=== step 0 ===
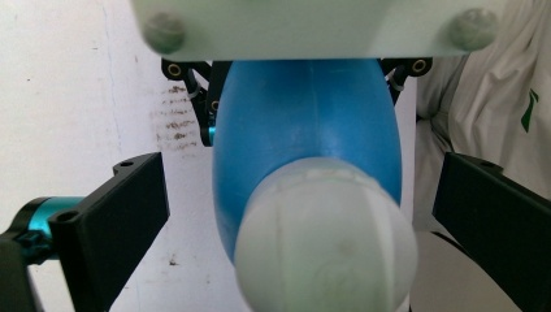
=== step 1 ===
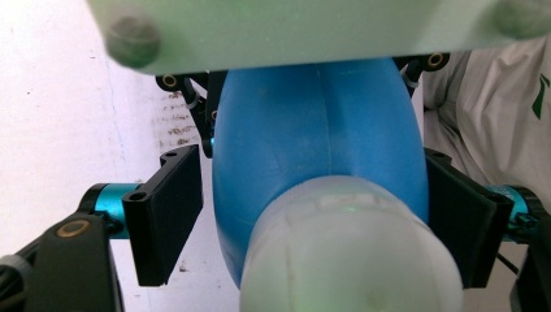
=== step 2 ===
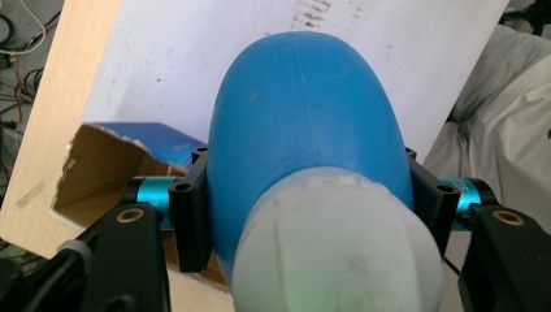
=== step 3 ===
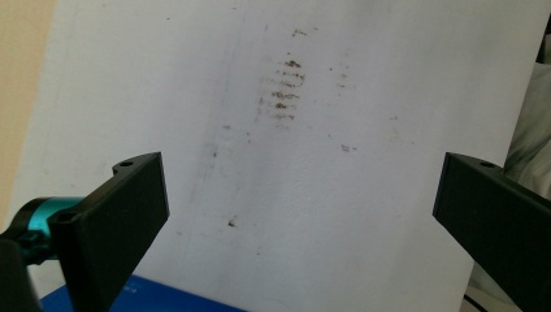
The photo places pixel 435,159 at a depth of 29.1 centimetres.
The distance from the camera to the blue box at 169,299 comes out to 28.2 centimetres.
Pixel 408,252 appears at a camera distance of 29.2 centimetres.
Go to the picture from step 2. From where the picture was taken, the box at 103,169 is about 33.5 centimetres away.
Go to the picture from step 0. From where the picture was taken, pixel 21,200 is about 28.3 centimetres away.
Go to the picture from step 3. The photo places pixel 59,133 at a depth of 30.5 centimetres.
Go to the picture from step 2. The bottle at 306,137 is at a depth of 8.8 centimetres.
